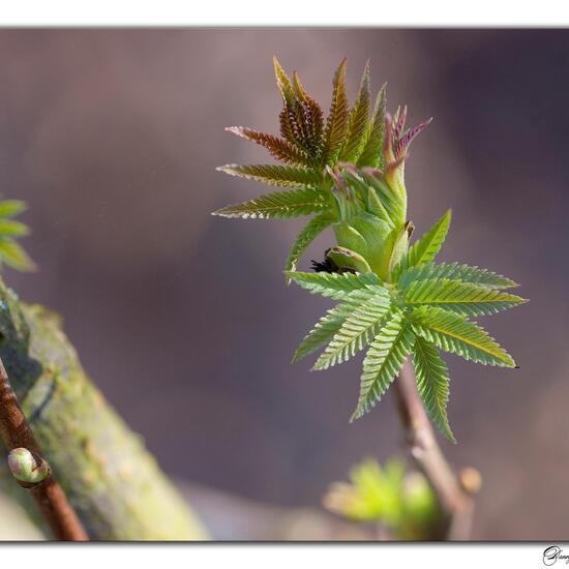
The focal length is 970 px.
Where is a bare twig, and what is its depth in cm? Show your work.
Position in the image: (436, 461)
Edges: (398, 377), (467, 538)
Size in the image = sqrt((467 - 398)^2 + (538 - 377)^2) = 175 px
Physical size ≈ 3.8 cm
Depth = focal length * physical size / size in the image = 970 * 3.8 / 175 = 21.1 cm
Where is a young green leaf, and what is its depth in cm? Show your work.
Position in the image: (459, 297)
Edges: (405, 291), (525, 301)
Size in the image = sqrt((525 - 405)^2 + (301 - 291)^2) = 120 px
Physical size ≈ 2.4 cm
Depth = focal length * physical size / size in the image = 970 * 2.4 / 120 = 19.4 cm
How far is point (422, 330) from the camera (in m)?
0.191
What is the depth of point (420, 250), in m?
0.192
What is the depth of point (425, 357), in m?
0.192
